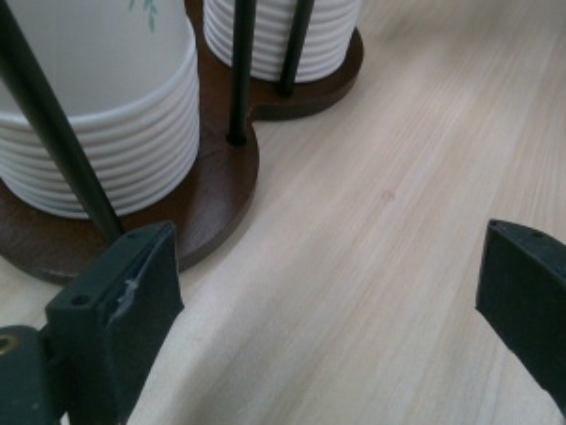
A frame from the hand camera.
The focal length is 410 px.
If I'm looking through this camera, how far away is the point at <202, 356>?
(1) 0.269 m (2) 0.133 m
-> 2
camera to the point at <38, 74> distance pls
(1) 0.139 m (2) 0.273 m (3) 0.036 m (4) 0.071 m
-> 4
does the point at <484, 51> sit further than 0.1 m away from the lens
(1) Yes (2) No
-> 1
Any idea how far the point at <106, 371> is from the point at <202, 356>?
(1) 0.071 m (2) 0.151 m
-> 1
